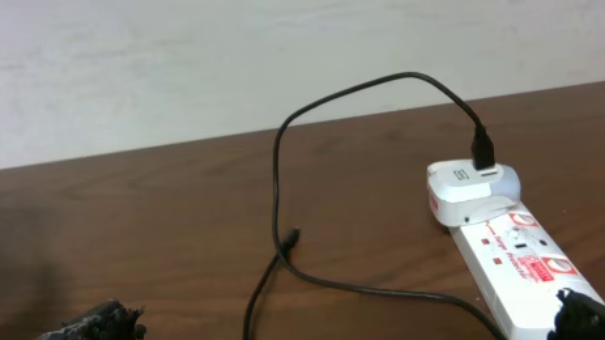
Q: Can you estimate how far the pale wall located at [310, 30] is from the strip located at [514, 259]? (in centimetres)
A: 38.2 cm
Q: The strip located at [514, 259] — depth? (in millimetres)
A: 277 mm
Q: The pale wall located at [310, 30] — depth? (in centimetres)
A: 54.6 cm
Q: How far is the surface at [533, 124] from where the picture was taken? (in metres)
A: 0.493 m
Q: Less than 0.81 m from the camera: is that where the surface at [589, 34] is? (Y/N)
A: Y
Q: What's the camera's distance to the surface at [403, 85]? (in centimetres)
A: 58.1 cm
